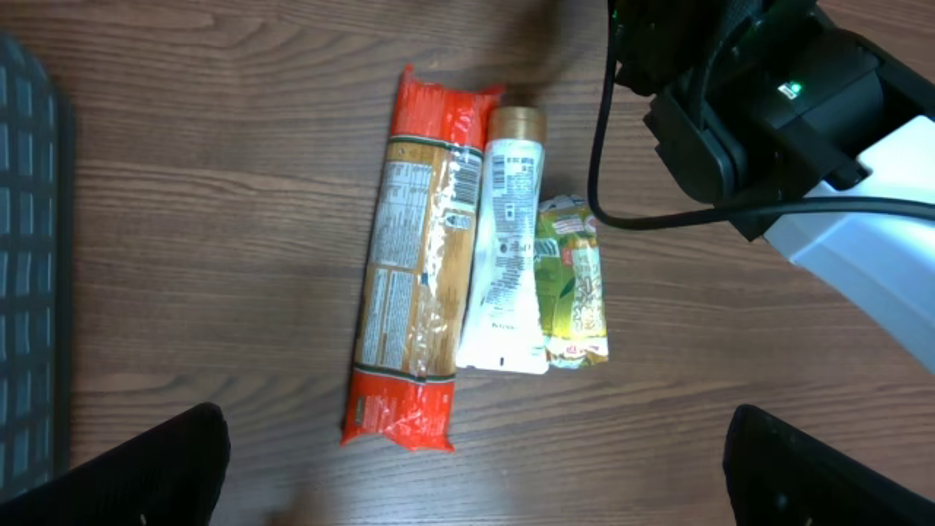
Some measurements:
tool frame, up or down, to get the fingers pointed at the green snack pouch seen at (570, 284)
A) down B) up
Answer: A) down
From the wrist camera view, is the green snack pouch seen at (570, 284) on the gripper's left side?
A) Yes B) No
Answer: B) No
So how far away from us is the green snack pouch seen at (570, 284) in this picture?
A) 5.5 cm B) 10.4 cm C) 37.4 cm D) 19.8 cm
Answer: C) 37.4 cm
